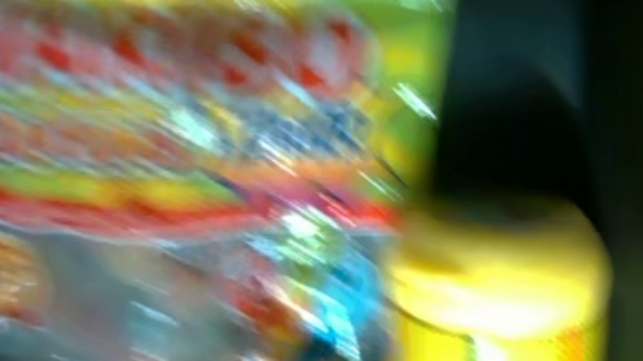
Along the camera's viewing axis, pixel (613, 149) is 135 mm out.
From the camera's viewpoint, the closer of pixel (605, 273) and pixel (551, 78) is pixel (605, 273).
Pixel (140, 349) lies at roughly 172 mm from the camera.
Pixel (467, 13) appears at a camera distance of 162 mm.
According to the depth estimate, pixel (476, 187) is 174 mm from the camera.
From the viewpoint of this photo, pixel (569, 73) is 163 mm away.
